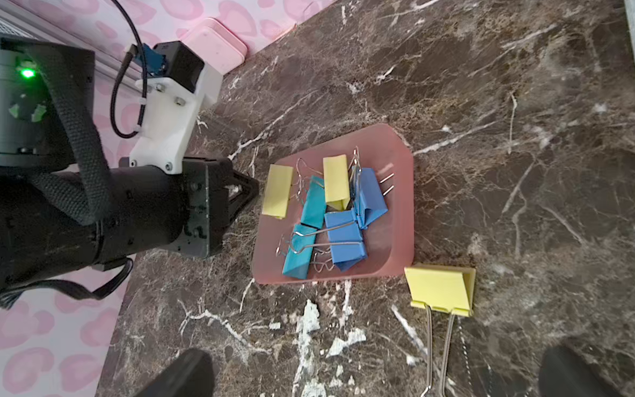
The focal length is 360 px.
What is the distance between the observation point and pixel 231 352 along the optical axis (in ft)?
1.499

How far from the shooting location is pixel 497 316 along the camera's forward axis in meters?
0.251

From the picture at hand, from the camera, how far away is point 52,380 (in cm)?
67.5

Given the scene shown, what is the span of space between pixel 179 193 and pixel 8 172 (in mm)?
91

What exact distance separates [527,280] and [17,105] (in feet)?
1.020

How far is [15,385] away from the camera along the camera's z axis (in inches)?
25.39

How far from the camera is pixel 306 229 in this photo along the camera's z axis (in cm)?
40.0

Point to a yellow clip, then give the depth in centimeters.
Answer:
[279, 190], 42.5 centimeters

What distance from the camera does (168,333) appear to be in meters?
0.570

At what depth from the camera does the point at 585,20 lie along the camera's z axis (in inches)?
10.06

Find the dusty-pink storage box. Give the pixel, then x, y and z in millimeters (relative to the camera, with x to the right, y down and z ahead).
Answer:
(403,230), at (75, 25, 302)

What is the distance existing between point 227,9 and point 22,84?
0.496m

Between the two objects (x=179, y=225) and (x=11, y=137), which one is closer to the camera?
(x=11, y=137)

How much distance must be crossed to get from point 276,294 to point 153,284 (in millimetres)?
310

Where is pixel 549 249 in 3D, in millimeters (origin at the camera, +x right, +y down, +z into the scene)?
(164, 34, 237)

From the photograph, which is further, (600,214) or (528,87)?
(528,87)

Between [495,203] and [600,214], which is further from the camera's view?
[495,203]

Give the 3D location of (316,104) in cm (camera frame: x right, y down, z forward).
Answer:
(0.2, -11.9, 48.4)

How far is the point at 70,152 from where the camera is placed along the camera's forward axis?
213 millimetres
